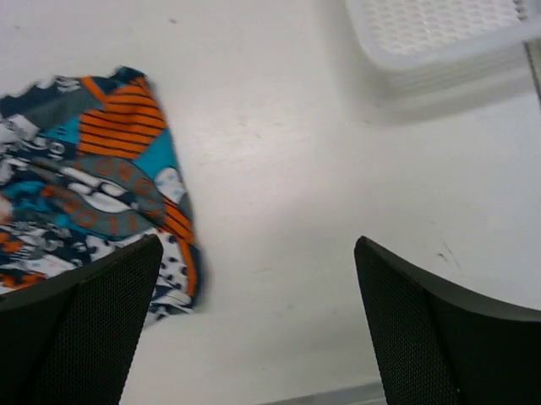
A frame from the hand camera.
Distance from camera: which is greater, pixel column 199, row 266 or pixel column 42, row 380? Reply in plain English.

I'd go with pixel column 199, row 266.

For pixel column 416, row 255 and pixel column 392, row 351, whose distance to the camera is larger? Reply in plain English.

Pixel column 416, row 255 is the more distant one.

Would you say pixel column 92, row 316 or pixel column 418, row 148 is farther from the camera? Reply in plain English.

That's pixel column 418, row 148.

Estimate the distance between the camera and pixel column 166, row 203. Reply in plain English.

Its depth is about 37.8 cm.

how far pixel column 42, row 380 from pixel column 418, row 148
Reply in plain English.

The distance is about 39.4 cm.

